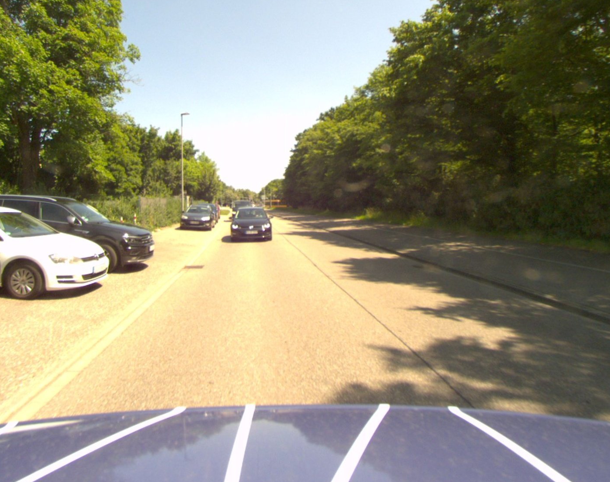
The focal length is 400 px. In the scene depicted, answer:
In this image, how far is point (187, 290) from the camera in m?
7.84

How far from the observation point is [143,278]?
29.1ft

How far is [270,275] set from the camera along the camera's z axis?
9199 mm

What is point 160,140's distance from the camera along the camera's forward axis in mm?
56871

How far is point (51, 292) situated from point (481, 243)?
43.6 ft

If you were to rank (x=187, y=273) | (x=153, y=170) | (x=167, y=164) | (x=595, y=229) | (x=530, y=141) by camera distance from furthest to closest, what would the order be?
(x=167, y=164) > (x=153, y=170) > (x=530, y=141) > (x=595, y=229) > (x=187, y=273)

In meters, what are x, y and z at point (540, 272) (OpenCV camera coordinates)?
(4.95, 0.64, 9.41)

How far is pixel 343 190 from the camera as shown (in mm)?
42370

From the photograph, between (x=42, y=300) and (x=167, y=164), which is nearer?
(x=42, y=300)

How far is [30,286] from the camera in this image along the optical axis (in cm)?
569

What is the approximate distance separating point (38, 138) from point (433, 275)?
645 inches

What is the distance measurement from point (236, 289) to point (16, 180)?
16.0 m

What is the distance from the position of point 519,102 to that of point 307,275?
781 cm

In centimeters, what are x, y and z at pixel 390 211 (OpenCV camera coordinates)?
(596, -225, 2999)

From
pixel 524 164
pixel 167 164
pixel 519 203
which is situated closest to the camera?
pixel 519 203

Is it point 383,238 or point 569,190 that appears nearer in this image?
point 569,190

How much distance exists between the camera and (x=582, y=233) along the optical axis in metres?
13.7

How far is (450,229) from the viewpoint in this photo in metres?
19.5

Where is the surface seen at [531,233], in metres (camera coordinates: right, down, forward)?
(7.95, -0.34, 15.53)

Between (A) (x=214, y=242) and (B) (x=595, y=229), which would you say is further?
(A) (x=214, y=242)

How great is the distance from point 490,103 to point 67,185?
1906cm

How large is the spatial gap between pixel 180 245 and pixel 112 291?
26.4 ft

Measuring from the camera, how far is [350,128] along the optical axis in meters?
35.7
